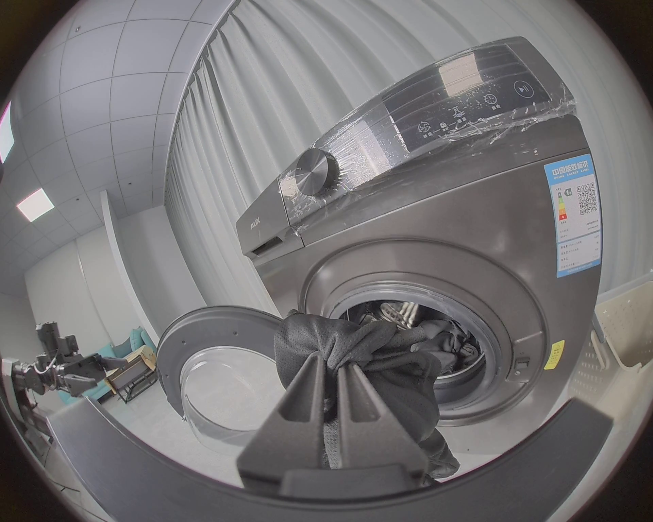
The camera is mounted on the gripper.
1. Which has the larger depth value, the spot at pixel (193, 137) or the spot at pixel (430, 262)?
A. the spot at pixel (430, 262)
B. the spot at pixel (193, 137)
B. the spot at pixel (193, 137)
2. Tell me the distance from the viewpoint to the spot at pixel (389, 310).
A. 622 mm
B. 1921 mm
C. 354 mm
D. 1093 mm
A. 622 mm
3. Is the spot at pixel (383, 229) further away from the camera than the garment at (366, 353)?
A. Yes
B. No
A. Yes
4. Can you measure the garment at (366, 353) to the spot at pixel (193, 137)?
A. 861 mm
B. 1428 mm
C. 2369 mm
C. 2369 mm
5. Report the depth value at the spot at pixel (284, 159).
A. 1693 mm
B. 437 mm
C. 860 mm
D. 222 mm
C. 860 mm
